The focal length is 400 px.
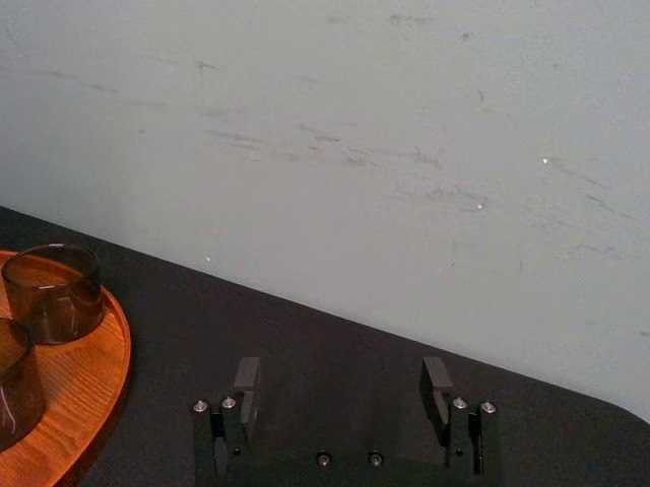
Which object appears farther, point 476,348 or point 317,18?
point 476,348

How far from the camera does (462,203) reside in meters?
0.373

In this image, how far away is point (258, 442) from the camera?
11.46 inches

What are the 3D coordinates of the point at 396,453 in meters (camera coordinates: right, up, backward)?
(0.053, -0.156, -0.305)

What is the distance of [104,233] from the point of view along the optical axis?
1.648 feet

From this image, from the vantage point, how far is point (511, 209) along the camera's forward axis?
365 millimetres

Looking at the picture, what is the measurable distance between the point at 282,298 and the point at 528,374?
27.9 cm

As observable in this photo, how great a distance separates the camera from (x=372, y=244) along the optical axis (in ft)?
1.353

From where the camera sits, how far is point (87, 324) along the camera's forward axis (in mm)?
337

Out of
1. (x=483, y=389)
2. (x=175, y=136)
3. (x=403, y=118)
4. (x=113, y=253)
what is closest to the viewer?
(x=403, y=118)

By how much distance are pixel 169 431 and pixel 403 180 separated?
0.941 feet

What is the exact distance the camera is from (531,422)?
0.359 m

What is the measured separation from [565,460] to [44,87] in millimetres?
639

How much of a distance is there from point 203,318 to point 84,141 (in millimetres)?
254

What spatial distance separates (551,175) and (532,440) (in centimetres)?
23.0

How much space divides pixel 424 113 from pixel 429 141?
0.025 metres

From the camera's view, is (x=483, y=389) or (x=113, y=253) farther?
(x=113, y=253)

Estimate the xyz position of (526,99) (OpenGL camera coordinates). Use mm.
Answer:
(165, 124, -328)

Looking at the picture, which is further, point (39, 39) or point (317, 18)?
point (39, 39)

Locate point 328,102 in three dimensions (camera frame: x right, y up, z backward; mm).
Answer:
(1, 136, -369)

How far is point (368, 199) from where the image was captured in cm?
39.5

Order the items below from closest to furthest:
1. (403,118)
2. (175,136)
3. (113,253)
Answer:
(403,118) → (175,136) → (113,253)

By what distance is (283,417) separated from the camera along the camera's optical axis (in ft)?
1.033
